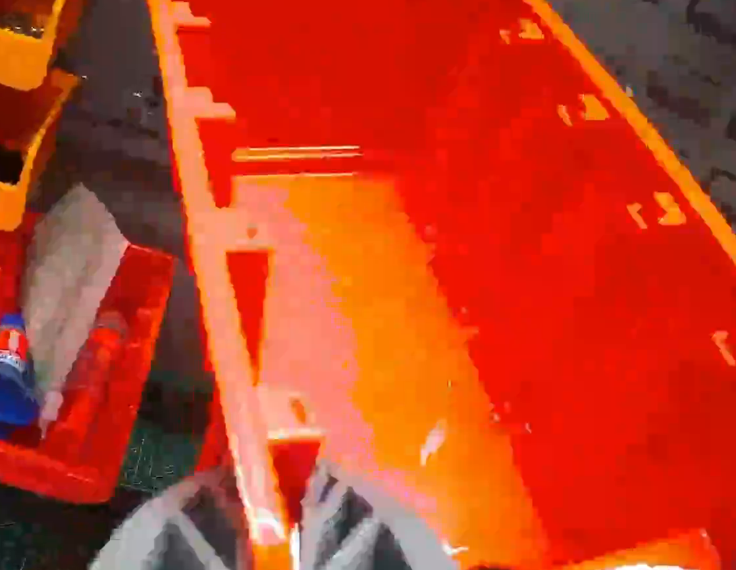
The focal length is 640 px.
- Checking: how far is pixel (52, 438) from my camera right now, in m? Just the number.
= 0.267
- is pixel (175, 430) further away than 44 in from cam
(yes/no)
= no
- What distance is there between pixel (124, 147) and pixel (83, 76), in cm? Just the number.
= 4.9
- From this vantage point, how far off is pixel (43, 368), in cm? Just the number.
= 27.6
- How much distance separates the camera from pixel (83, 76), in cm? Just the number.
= 35.6
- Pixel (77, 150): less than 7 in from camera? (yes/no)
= no
